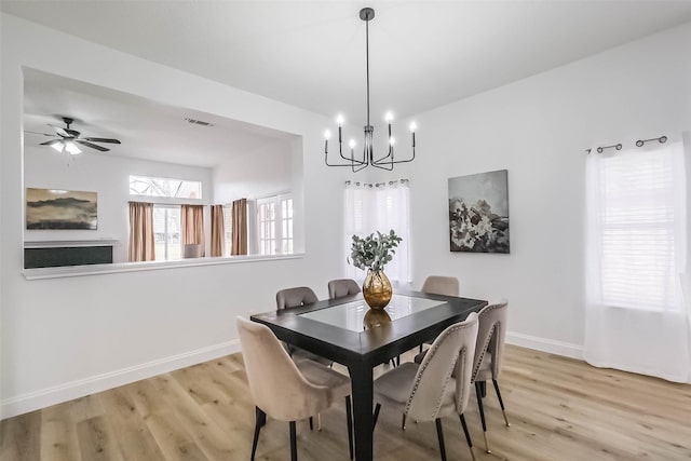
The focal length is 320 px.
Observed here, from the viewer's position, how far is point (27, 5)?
89.4 inches

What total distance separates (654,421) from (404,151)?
3.68 meters

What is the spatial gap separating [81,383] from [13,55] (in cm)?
260

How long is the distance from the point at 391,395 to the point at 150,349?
249 cm

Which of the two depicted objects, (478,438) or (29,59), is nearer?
(478,438)

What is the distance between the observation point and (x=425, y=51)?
2908 millimetres

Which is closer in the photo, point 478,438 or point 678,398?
point 478,438

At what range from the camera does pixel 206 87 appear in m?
3.35

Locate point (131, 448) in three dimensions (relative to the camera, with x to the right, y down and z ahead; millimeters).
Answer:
(-1328, 1352, 1988)

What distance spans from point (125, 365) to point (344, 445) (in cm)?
219

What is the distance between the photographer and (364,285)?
2.33m

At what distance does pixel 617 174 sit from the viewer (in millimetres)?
2926

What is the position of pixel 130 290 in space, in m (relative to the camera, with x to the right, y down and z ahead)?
(-1.99, 0.56, 2.96)

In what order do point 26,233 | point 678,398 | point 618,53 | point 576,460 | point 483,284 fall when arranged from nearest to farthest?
point 576,460 < point 678,398 < point 618,53 < point 483,284 < point 26,233

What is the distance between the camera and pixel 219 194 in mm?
7309

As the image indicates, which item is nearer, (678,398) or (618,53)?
(678,398)

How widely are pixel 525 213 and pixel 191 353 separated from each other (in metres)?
3.85

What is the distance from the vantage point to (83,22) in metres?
2.44

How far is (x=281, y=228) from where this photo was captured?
5.41m

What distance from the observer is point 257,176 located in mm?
5977

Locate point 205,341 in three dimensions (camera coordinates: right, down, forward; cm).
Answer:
(-150, 119, 343)

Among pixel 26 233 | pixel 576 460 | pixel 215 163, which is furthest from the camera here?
pixel 215 163

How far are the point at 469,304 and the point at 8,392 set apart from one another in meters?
3.47
